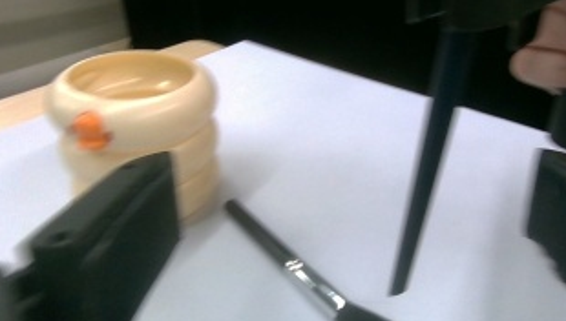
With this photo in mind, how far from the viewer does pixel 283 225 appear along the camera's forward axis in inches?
11.57

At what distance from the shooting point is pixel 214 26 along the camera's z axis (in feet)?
4.646

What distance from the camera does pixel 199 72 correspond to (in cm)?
27.2

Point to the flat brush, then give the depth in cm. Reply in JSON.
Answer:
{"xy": [311, 283], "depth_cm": 24.3}

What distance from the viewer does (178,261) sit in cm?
26.4

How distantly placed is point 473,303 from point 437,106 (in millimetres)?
195

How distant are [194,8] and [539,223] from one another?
4.903 feet

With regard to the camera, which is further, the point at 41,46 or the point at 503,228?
the point at 41,46

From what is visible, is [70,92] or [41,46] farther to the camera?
[41,46]

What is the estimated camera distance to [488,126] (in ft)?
1.414

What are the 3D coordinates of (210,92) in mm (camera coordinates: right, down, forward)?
(-47, -46, 265)

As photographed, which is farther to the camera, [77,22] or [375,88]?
[77,22]

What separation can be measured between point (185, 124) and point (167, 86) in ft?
0.207

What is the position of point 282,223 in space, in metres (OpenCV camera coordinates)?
(0.000, 0.046, 0.296)

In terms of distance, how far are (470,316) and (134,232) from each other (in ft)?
0.761

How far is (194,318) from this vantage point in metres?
0.232

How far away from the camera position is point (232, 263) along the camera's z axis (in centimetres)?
26.5

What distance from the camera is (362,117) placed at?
435 millimetres
